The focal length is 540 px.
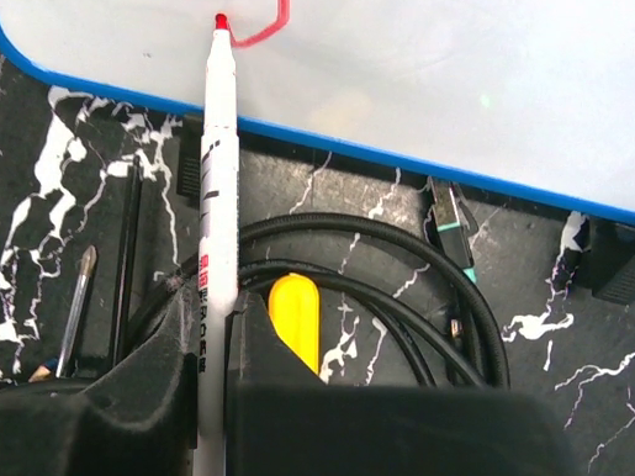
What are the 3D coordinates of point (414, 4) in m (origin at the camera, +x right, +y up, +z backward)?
(0.024, 0.060, -0.141)

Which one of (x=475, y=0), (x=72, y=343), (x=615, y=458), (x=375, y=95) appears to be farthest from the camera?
(x=615, y=458)

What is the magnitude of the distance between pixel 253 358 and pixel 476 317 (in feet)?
0.392

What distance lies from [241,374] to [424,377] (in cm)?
13.2

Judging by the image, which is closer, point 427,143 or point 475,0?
point 475,0

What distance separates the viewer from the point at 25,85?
196mm

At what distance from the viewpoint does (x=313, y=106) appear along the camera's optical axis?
0.560 feet

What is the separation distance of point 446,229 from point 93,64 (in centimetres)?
13.2

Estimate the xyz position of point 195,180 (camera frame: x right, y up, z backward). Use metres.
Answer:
(-0.044, 0.020, -0.187)

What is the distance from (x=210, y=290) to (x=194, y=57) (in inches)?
2.93

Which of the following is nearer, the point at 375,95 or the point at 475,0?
the point at 475,0

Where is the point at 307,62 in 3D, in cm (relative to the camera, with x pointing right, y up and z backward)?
(-0.3, 5.2, -15.8)

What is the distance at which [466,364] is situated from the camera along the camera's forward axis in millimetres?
188

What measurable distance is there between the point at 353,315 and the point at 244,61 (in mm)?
101

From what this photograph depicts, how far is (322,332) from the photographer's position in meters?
0.205

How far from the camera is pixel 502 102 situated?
0.163 metres

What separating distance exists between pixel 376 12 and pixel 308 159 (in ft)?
0.233

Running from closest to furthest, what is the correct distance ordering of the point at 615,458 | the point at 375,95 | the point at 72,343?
the point at 375,95 < the point at 72,343 < the point at 615,458

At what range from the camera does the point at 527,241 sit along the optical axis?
0.212 metres

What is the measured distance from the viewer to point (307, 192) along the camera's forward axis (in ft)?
0.673

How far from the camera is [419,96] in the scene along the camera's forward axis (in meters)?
0.164

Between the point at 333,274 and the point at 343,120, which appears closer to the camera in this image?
the point at 343,120

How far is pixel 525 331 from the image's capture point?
0.212 meters
